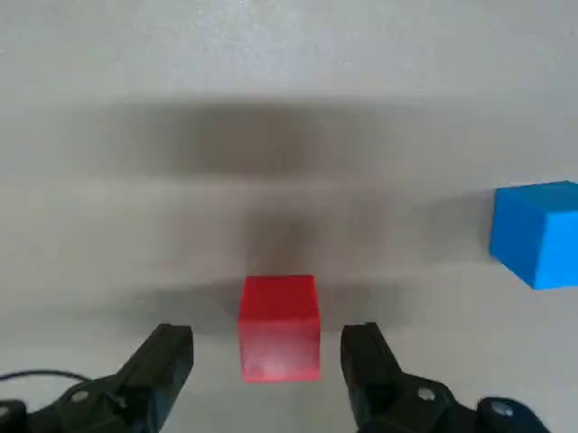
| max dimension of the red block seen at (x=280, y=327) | 1.9 inches |
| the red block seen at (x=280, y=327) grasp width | 1.3 inches |
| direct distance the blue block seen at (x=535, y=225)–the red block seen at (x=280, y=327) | 4.4 inches |
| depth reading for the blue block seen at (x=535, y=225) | 5.6 inches |
